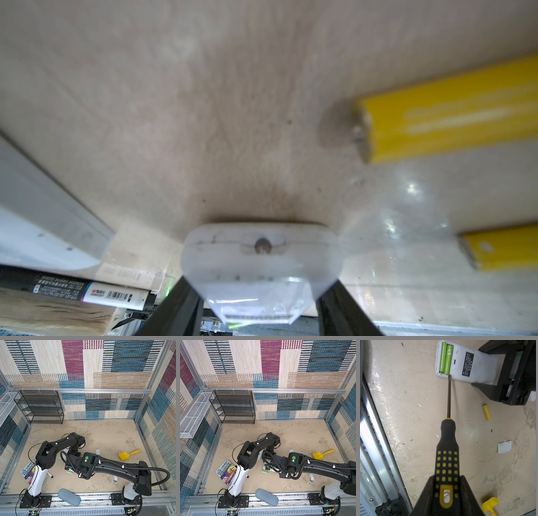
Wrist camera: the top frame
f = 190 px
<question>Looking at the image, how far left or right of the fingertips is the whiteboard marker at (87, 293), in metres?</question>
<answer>Maybe 0.162 m left.</answer>
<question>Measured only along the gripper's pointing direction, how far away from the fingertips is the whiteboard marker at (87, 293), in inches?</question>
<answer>Roughly 1.9 in.</answer>
